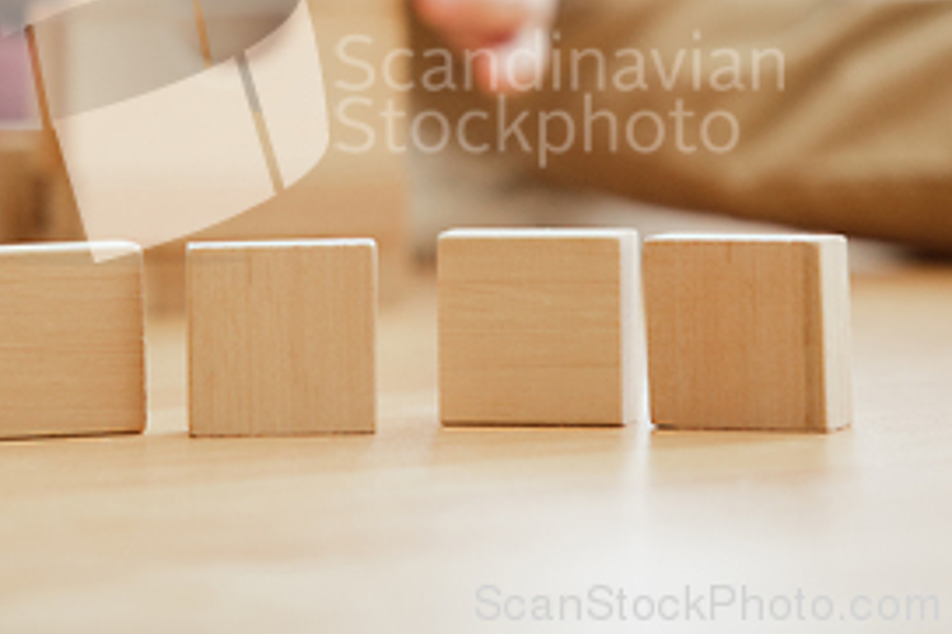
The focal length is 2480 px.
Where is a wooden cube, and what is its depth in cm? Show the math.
Location: (750, 331)
Edge pixels: (645, 285), (848, 376)
Size in the image = sqrt((848 - 645)**2 + (376 - 285)**2) = 222 px
Physical size ~ 4.3 cm
Distance = focal length * physical size / size in the image = 2480 * 4.3 / 222 = 48.0 cm
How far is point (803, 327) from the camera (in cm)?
47.5
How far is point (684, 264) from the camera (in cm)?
48.3
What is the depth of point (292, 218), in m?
0.65
